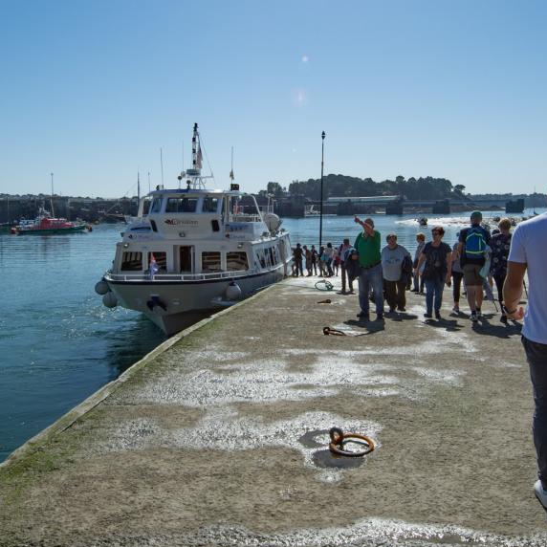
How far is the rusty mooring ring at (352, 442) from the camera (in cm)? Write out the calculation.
Endpoints: (328, 436), (374, 449)
Real size ≈ 40.2 cm
Apparent size = sqrt((374 - 328)^2 + (449 - 436)^2) = 48 px
Focal length ≈ 600 px
Depth = focal length * real size / apparent size = 600 * 40.2 / 48 = 502.5 cm
